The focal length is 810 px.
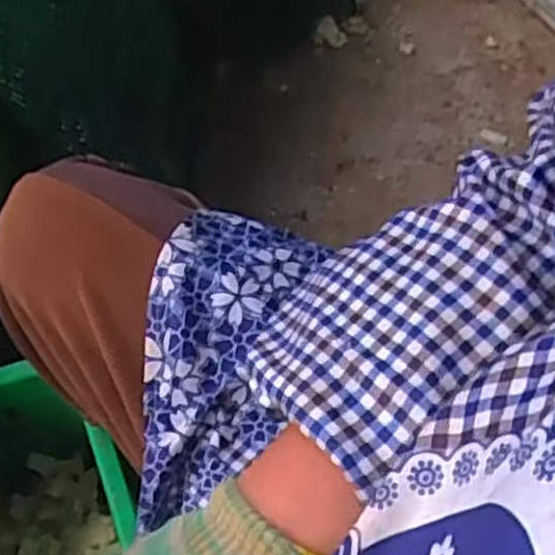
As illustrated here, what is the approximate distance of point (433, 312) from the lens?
0.322 metres

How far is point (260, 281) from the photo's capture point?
449 mm

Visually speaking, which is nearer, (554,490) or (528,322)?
(554,490)

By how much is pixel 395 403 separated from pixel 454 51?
1.111 metres

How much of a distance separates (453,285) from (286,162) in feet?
2.738

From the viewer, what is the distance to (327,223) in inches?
44.63

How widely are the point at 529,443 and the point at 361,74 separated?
1130 millimetres

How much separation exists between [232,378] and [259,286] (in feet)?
0.180

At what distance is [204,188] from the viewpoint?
1.024 metres

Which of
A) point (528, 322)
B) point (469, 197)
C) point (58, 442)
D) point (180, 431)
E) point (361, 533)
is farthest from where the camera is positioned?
point (58, 442)

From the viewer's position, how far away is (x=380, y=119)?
1.233 meters

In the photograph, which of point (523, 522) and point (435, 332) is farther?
point (435, 332)

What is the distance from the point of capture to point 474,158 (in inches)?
14.68

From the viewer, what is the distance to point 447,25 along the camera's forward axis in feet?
4.434

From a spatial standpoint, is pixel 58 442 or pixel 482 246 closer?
pixel 482 246

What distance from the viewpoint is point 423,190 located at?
1151 mm

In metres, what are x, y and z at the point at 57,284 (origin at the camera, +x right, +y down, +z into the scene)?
(-0.126, 0.004, 0.455)

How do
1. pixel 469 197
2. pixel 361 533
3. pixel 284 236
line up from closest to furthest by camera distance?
pixel 361 533 → pixel 469 197 → pixel 284 236

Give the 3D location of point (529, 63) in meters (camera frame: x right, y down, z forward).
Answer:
(0.374, -0.319, 1.314)

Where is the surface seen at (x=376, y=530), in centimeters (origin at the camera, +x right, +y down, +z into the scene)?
(2.8, 7.2, 23.3)

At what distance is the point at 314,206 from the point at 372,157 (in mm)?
122

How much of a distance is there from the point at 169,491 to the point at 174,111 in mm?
591

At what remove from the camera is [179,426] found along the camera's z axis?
422 mm
